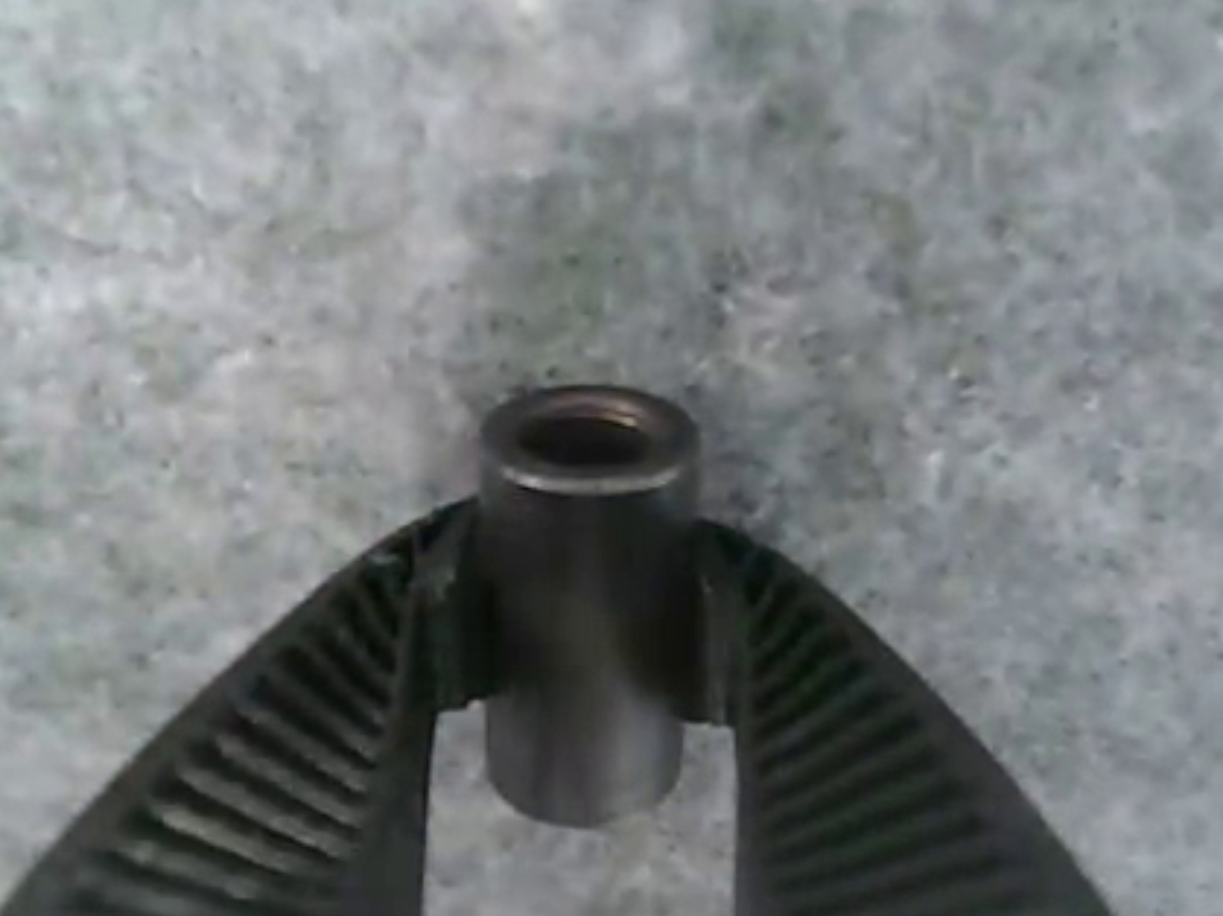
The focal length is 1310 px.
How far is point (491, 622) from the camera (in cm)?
11.2
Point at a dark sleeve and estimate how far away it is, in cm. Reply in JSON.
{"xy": [591, 660], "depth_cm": 10.9}
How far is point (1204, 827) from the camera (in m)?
0.133
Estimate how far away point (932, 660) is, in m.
0.128
